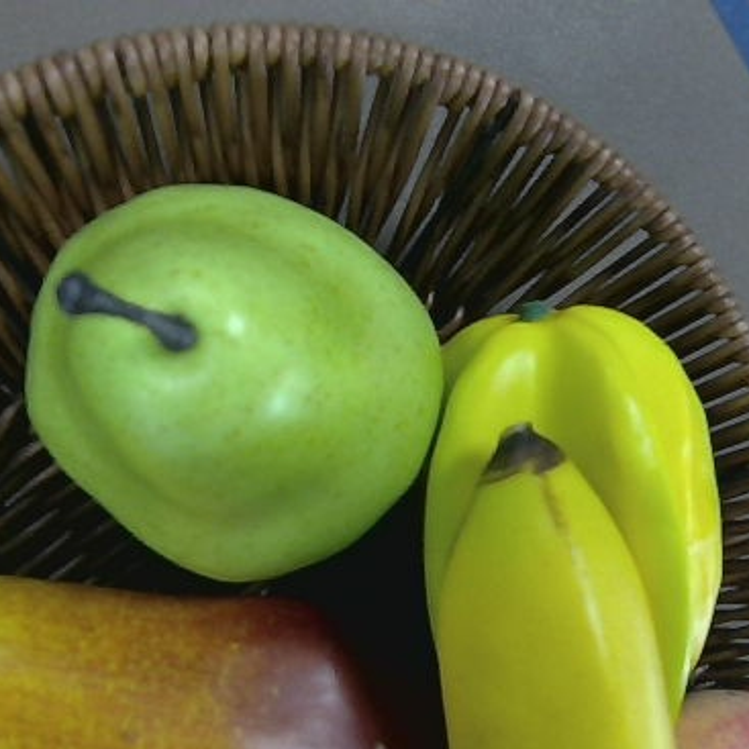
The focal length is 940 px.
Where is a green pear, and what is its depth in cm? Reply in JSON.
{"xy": [237, 372], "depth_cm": 13.1}
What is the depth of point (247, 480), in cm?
14.2
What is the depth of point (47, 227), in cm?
18.0
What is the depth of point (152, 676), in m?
0.167
